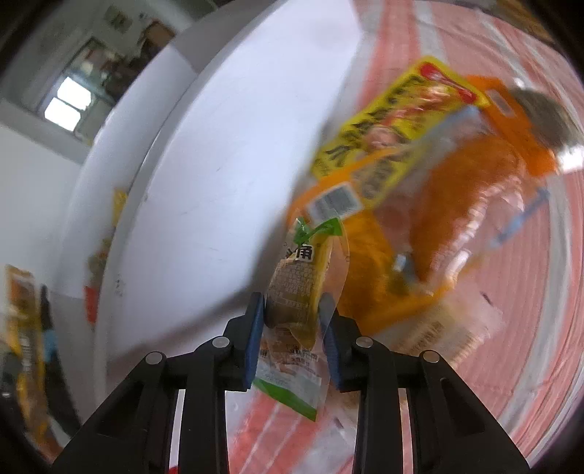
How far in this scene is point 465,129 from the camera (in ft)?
0.256

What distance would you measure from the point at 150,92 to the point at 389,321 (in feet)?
1.315

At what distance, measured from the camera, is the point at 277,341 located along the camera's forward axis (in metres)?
0.097

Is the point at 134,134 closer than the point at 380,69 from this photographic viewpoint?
No

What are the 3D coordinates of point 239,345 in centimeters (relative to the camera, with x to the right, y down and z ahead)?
(-1.8, 3.8, 7.7)

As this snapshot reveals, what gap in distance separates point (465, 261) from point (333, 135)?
10.0 cm

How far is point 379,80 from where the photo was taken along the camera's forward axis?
4.77 inches

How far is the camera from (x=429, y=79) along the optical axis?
94mm

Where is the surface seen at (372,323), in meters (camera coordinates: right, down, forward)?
(0.037, 0.036, 0.092)

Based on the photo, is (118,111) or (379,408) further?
(118,111)

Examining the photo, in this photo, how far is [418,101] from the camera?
0.309 ft

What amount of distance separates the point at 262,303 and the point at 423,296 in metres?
0.074

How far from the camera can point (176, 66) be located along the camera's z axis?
0.251m

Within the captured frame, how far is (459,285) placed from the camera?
0.254ft

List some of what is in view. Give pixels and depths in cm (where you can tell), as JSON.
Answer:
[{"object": "small green-trimmed snack sachet", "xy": [298, 292], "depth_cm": 9.8}, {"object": "pink striped tablecloth", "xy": [529, 310]}, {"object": "blurred orange-and-yellow snack bag", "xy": [438, 175], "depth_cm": 8.3}]

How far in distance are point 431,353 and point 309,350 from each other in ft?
0.167

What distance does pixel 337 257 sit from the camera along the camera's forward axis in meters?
0.094

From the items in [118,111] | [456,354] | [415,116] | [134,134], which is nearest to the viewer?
[456,354]
